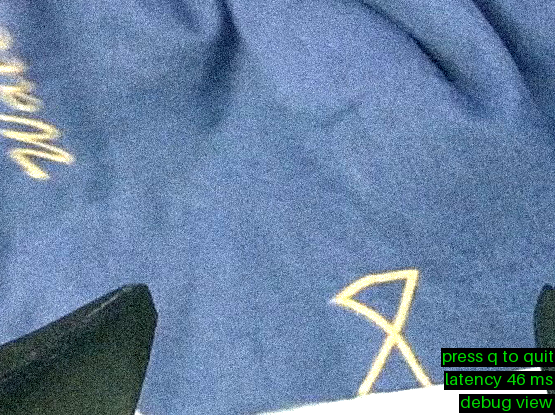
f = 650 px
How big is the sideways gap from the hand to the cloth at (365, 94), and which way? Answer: Right: 0.9cm.
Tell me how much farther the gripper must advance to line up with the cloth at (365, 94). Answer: 12.7cm.
